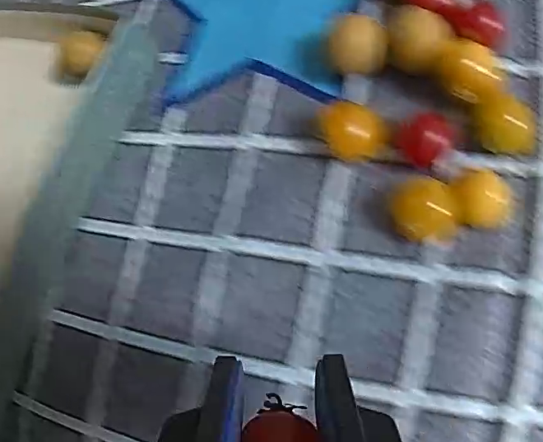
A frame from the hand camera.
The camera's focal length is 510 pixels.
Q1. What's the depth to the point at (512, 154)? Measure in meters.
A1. 0.168

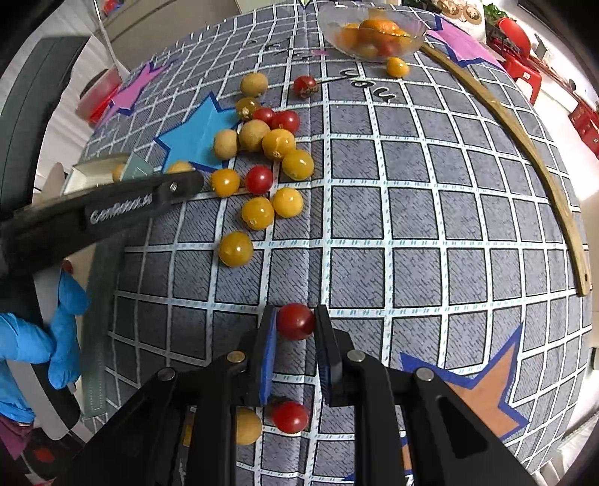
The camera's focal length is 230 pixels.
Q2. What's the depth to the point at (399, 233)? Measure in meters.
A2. 0.136

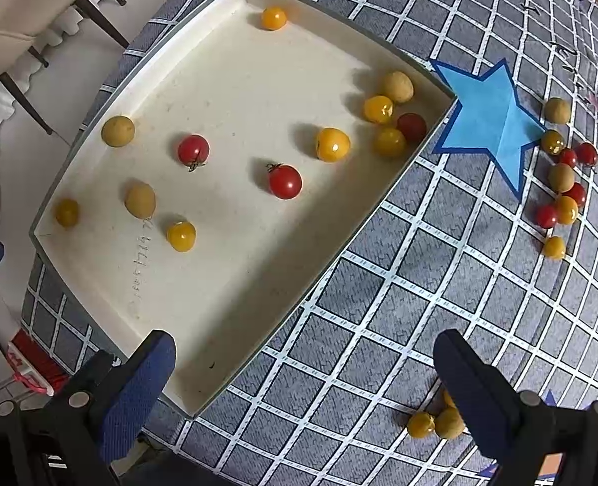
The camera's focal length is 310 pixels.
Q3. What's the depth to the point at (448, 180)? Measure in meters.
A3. 0.205

